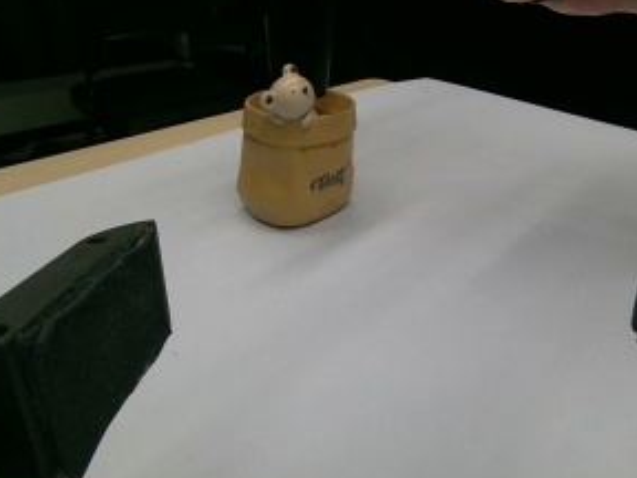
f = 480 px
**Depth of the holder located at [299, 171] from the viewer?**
0.312 meters.

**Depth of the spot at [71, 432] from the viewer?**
0.069 meters.

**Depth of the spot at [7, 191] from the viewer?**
0.415 meters.

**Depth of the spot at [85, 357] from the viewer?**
0.073 meters.

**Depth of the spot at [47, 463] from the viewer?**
0.065 meters.

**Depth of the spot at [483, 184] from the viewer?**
0.402 meters.

